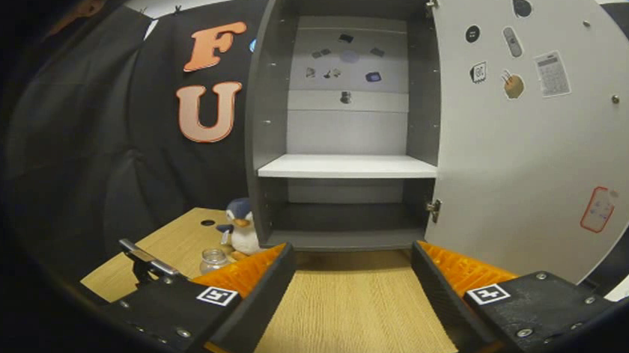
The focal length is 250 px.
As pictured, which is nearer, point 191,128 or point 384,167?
point 384,167

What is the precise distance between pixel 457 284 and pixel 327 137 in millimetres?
667

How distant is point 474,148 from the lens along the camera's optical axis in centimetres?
31.3

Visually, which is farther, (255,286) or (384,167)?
(384,167)

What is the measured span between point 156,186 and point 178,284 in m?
1.082

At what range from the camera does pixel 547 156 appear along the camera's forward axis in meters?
0.158

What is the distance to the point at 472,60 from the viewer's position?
280 mm

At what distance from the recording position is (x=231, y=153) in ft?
2.916

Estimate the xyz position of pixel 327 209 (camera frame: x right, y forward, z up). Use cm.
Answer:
(4.1, 76.5, -12.0)

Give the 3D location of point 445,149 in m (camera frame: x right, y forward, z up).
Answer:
(0.259, 0.421, 0.057)

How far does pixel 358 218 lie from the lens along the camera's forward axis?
2.272 feet

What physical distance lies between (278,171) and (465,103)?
374 mm

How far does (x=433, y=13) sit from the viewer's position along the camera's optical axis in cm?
38.7

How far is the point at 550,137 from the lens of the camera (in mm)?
151

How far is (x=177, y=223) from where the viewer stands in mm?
771

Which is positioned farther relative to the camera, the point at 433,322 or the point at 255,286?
the point at 433,322

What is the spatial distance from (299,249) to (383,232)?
227mm

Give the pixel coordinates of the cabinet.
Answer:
(346, 165)
